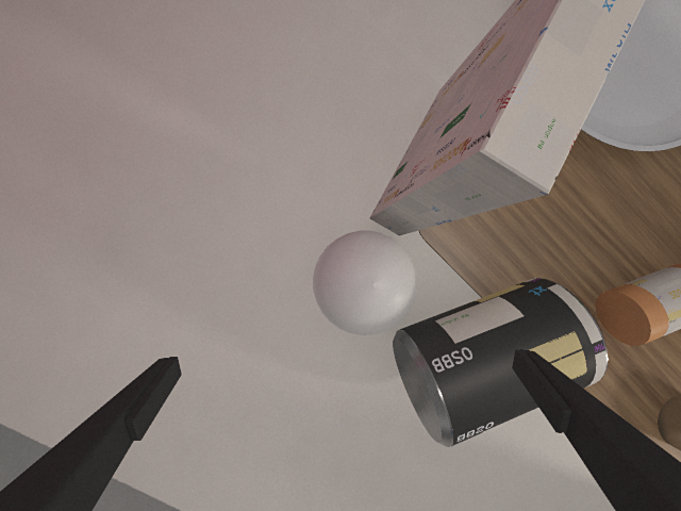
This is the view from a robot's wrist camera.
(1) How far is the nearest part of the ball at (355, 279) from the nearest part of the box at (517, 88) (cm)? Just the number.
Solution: 1.2
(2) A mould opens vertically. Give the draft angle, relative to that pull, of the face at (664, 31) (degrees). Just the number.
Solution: 90
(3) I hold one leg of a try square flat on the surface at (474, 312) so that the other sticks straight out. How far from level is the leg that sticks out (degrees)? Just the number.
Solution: 17
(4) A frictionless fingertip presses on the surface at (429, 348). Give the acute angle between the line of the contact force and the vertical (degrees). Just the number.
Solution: 50
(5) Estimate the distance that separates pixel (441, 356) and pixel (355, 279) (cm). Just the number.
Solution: 6.4
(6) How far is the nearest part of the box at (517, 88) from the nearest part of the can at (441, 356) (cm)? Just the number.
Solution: 5.7
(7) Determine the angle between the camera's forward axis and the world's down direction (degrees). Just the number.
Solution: 8
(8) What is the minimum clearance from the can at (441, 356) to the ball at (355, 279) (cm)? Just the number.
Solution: 0.5
